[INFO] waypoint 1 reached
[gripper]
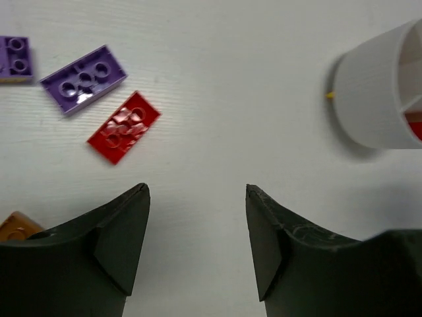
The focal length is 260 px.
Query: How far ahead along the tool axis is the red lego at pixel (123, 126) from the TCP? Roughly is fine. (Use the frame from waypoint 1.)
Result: 3 inches.
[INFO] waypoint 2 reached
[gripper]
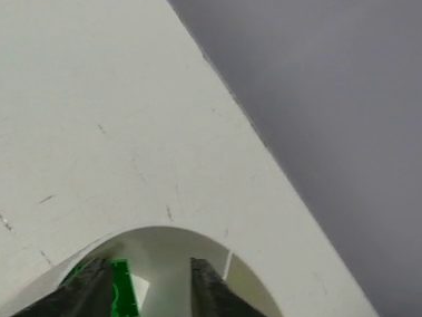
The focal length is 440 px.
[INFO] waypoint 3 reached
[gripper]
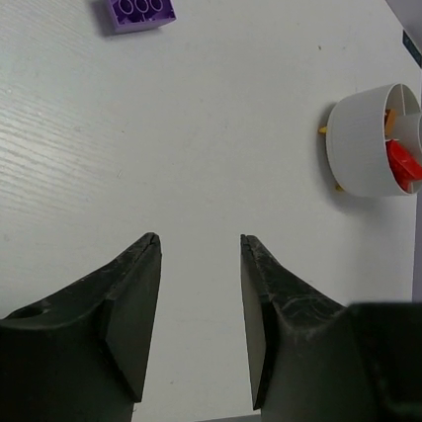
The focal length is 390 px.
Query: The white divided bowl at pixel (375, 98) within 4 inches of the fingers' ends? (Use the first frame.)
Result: No.
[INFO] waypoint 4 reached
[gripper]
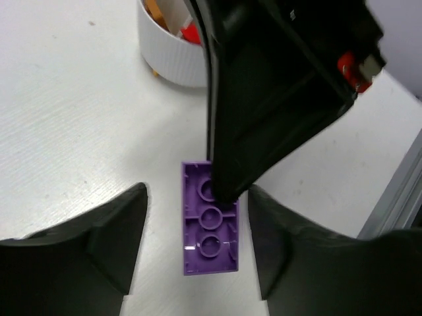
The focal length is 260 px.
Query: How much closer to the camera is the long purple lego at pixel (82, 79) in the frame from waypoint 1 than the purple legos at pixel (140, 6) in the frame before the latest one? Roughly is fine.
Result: 4 inches.
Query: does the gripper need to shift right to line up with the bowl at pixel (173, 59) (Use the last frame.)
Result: No.
